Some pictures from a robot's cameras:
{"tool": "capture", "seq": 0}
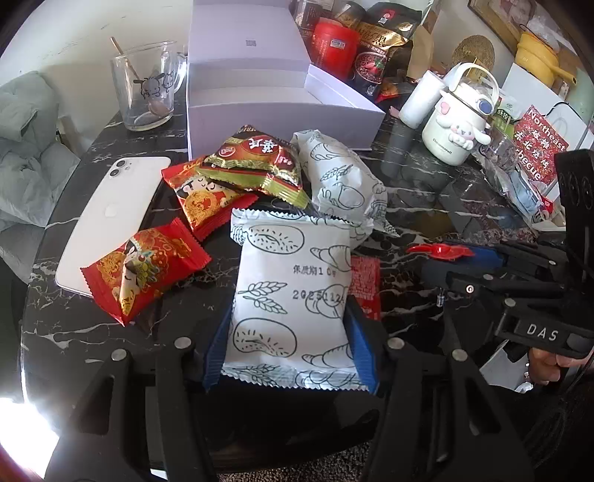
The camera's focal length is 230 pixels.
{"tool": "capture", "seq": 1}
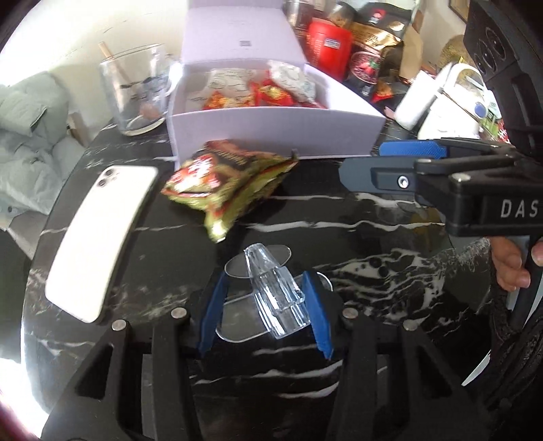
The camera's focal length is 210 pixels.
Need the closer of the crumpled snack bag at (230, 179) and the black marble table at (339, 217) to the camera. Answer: Closer: the crumpled snack bag
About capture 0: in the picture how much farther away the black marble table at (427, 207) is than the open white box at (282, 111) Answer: 0.041 m more distance.
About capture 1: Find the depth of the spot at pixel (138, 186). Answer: The depth is 0.155 m.
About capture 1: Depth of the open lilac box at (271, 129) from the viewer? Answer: Roughly 0.169 m from the viewpoint.
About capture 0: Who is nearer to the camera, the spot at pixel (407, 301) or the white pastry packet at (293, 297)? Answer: It's the white pastry packet at (293, 297).
